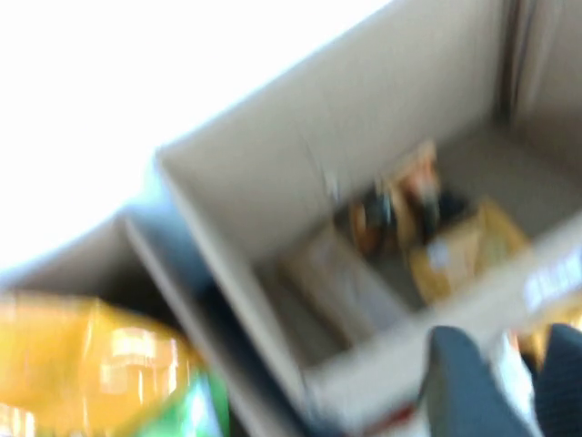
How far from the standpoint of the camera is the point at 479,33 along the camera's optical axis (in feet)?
1.514

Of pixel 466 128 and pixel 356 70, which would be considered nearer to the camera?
pixel 356 70

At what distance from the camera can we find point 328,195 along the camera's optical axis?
1.695 feet

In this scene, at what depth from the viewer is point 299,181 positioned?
480 millimetres

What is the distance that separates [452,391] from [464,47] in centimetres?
43.8

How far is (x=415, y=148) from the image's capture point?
0.533m

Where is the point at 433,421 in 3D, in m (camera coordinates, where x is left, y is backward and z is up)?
(-0.028, -0.107, -0.038)

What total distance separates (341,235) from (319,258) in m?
0.032

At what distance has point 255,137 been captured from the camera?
41.1 cm

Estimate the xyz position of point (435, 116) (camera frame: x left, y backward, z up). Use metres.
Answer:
(-0.137, -0.511, 0.102)

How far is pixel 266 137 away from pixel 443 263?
7.31 inches

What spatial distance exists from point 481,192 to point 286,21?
265 mm

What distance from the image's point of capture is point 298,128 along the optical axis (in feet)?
1.422

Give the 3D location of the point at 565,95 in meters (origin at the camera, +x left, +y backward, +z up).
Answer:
(-0.228, -0.456, 0.108)

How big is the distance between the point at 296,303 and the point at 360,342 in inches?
2.97

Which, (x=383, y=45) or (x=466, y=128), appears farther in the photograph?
(x=466, y=128)

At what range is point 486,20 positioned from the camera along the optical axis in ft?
1.491

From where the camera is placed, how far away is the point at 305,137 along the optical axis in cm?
44.4

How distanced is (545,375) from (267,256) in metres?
0.432

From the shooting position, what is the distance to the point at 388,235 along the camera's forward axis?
50.6 centimetres
